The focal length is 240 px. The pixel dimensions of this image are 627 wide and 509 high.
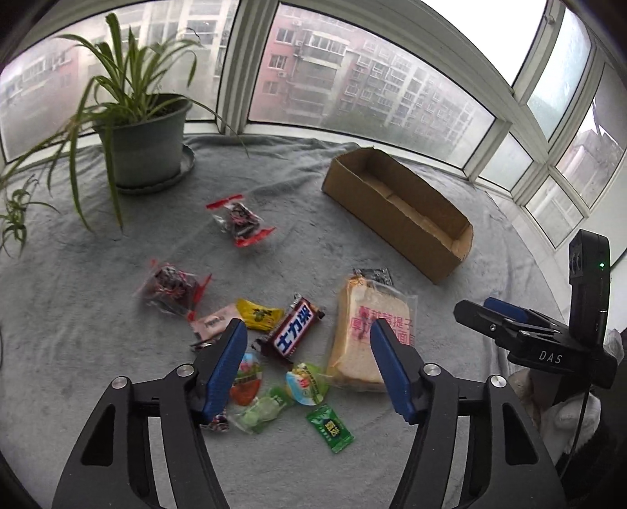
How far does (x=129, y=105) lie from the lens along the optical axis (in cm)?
18.4

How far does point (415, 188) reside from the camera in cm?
43.2

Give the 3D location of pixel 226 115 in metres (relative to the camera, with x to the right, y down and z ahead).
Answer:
(-0.157, -0.277, 0.381)

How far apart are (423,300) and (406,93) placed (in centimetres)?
52.4

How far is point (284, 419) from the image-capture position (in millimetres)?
174

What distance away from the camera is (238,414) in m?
0.165

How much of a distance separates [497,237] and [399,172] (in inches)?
15.94

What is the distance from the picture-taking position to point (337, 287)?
27.6cm

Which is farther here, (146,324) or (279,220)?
(279,220)

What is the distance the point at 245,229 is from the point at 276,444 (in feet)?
0.722

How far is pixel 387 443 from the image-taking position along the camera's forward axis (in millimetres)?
175

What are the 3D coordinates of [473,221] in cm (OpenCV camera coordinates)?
(44.6, -10.5, 53.9)

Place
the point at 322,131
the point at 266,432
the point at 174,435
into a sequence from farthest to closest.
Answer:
the point at 322,131
the point at 266,432
the point at 174,435

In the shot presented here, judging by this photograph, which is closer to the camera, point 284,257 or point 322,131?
point 284,257

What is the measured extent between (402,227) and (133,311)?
0.345 meters

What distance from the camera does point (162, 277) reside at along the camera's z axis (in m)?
0.189

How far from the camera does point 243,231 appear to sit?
26.0cm

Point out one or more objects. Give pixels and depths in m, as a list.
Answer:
- pink packet [212,325]: 0.203 m
- yellow candy [260,314]: 0.220 m
- brown chocolate bar [295,328]: 0.212 m
- green candy [330,428]: 0.174 m
